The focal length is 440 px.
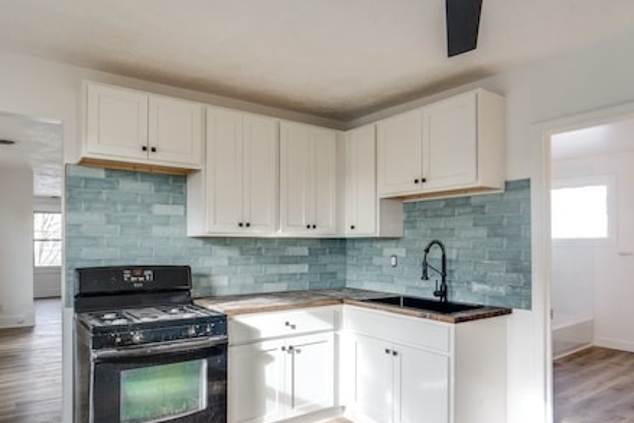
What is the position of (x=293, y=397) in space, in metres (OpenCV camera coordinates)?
(-0.17, 1.31, 2.97)

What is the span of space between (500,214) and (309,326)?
151 cm

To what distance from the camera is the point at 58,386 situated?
377 centimetres

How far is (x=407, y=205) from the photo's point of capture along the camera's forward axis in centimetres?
365

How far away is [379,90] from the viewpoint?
135 inches

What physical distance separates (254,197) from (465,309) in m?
1.66

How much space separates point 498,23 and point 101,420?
2.91 m

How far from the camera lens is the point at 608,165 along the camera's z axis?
5928 millimetres

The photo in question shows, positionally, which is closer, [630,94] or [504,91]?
[630,94]

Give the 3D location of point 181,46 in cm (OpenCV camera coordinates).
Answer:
(-81, -96, 256)

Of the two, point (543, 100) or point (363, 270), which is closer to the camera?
point (543, 100)

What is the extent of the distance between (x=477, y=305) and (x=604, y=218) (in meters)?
3.84

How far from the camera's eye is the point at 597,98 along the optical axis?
8.90 ft

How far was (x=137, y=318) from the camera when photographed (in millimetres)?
2374

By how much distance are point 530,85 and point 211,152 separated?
6.99 feet

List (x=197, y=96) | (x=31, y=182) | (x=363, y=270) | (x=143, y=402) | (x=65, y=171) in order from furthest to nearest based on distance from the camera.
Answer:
(x=31, y=182), (x=363, y=270), (x=197, y=96), (x=65, y=171), (x=143, y=402)

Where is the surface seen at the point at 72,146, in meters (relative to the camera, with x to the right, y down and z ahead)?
(-1.59, -0.42, 2.72)

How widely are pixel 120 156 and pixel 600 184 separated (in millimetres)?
5852

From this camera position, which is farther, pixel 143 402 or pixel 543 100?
pixel 543 100

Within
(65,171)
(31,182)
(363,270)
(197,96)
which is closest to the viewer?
(65,171)

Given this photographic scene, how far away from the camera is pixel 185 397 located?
2.38 m

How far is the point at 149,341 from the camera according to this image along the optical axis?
2.25 metres

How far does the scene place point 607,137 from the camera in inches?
198
